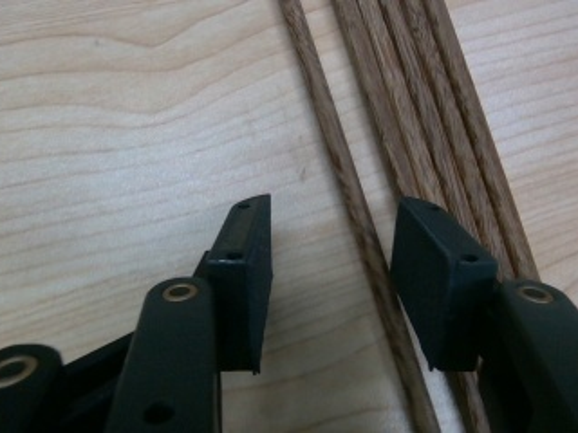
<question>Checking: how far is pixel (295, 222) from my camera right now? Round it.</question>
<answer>11 centimeters</answer>
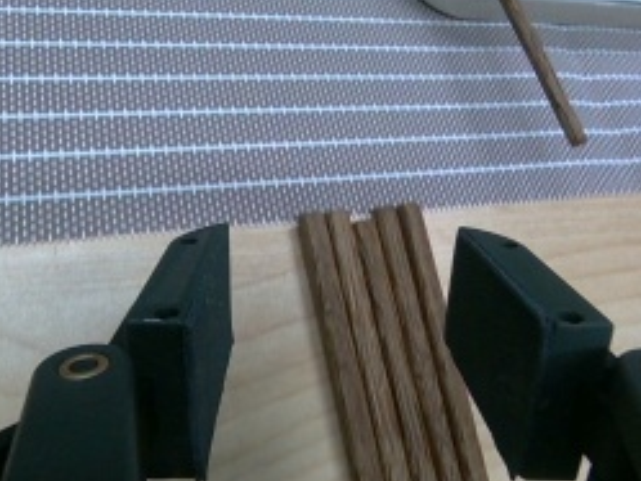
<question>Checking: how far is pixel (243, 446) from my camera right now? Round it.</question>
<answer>13 centimeters</answer>
